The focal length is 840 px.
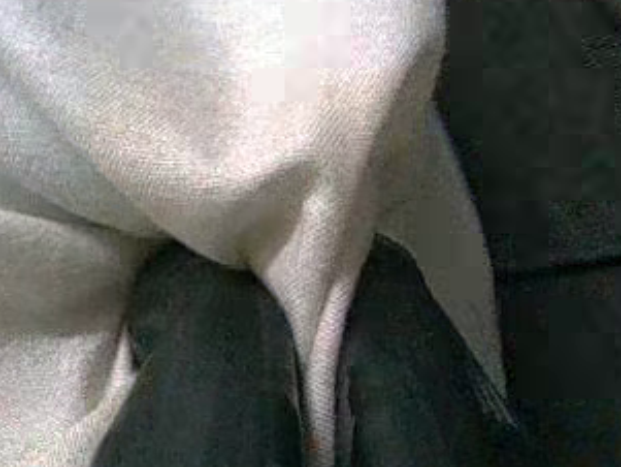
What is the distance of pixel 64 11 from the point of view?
0.256 feet

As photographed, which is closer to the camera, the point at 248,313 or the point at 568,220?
the point at 248,313

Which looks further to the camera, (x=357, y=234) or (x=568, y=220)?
(x=568, y=220)

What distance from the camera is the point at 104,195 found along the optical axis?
8.1cm

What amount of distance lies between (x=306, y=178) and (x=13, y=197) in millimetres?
32

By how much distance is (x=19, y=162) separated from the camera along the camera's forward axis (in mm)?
81

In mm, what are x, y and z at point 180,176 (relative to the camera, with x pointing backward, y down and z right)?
(-75, -5, -12)

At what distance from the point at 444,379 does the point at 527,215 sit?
18.0 centimetres

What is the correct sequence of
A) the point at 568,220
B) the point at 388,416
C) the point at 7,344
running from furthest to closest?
the point at 568,220, the point at 7,344, the point at 388,416

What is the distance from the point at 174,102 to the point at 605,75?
166 millimetres

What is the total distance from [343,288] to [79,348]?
0.107 ft

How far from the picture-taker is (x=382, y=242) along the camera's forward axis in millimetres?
76

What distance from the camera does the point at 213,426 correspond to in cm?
6.2

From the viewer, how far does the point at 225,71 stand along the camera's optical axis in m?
0.08

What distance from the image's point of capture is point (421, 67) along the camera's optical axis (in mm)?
75

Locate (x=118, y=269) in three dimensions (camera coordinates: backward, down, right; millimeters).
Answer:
(-86, 4, -20)

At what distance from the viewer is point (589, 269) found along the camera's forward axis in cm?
21.8

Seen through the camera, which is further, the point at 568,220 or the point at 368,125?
the point at 568,220

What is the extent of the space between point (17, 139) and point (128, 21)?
16 millimetres

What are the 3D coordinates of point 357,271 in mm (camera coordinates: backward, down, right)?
(-73, 3, 4)

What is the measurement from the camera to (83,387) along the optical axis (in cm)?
8.7

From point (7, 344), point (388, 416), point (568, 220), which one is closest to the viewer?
point (388, 416)
